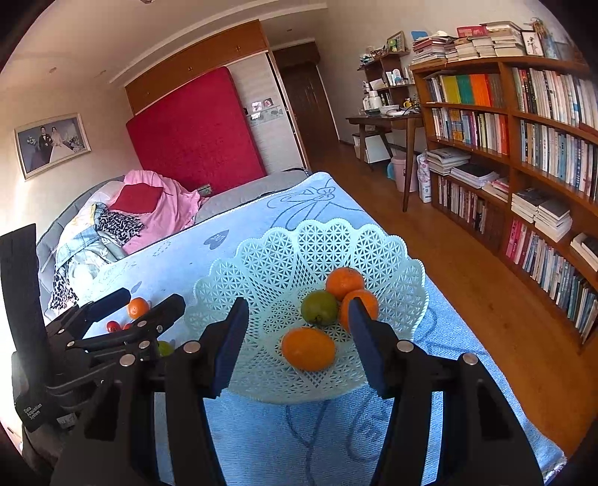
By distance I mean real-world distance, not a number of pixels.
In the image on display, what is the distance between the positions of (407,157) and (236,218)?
1477 mm

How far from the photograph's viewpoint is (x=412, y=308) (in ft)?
0.52

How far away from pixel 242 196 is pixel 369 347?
1.99 metres

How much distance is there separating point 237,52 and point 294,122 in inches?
56.82

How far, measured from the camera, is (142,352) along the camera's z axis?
0.09 m

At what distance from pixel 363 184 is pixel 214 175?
1.97 metres

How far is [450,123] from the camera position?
3.621 ft

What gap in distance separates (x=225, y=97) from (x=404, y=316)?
126.89 inches

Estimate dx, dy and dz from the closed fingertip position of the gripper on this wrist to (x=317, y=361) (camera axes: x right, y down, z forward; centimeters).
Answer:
(1.5, 5.2, 2.9)

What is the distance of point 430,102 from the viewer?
1.16 meters

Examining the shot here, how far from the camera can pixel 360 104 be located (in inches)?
116.21

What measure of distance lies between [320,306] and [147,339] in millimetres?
140

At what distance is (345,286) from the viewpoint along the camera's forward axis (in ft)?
0.69

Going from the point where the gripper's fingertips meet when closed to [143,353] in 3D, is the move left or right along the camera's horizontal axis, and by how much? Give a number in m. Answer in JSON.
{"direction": "left", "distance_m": 0.080}

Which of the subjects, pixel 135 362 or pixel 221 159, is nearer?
pixel 135 362

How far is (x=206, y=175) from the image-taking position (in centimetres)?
292.2

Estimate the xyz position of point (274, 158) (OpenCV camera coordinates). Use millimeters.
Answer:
(-324, -1274, 3212)

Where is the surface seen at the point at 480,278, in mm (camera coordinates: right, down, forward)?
(987, 176, 928)

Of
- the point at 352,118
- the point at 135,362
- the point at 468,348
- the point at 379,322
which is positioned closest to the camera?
the point at 135,362

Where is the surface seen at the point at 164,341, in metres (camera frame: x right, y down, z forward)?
(-0.162, 0.119, 0.232)

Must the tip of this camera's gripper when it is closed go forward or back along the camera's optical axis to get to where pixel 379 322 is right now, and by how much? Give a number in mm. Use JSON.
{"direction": "back", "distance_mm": 36}

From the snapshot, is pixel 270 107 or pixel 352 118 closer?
pixel 352 118

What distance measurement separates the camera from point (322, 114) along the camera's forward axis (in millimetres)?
4788

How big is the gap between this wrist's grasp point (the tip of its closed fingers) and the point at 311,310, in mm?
71

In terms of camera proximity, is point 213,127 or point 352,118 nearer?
point 352,118

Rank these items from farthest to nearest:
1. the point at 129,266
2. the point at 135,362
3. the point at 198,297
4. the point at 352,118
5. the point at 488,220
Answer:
1. the point at 352,118
2. the point at 488,220
3. the point at 129,266
4. the point at 198,297
5. the point at 135,362

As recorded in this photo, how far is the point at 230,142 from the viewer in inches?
109.01
